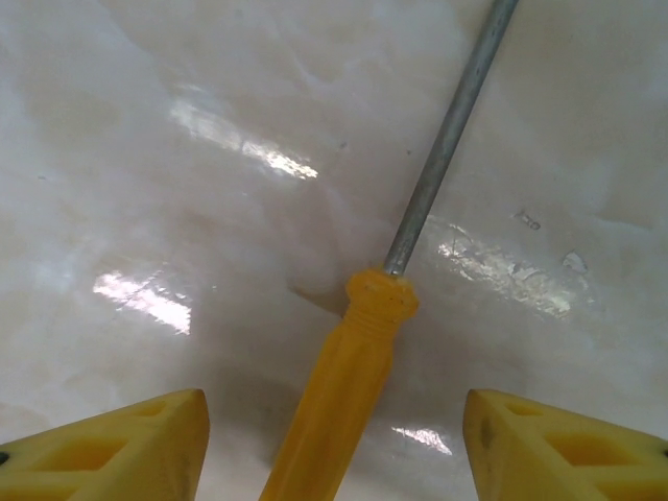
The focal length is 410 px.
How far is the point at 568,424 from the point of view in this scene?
0.07 m

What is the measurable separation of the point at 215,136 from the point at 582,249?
98 mm

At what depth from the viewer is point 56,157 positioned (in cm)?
10.4

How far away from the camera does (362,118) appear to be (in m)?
0.10

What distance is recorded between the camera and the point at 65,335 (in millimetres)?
110

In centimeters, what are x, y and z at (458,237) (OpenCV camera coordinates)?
(3.2, -0.5, 10.5)

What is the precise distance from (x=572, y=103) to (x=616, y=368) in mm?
70

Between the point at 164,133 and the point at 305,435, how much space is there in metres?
0.08

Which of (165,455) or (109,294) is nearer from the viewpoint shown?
(165,455)

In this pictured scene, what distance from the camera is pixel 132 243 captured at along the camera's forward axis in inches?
4.20

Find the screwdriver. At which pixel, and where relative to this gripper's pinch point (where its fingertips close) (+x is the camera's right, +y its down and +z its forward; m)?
(353, 386), offset (0.004, -0.005, 0.001)

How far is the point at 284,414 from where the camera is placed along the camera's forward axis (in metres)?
0.11

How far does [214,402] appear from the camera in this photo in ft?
0.37

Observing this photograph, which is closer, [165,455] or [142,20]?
[165,455]

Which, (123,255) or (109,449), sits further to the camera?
(123,255)

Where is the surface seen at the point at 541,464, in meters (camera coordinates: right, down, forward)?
(0.032, 0.032, 0.062)

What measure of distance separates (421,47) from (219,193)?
2.42 inches

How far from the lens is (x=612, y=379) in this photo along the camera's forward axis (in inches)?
4.30
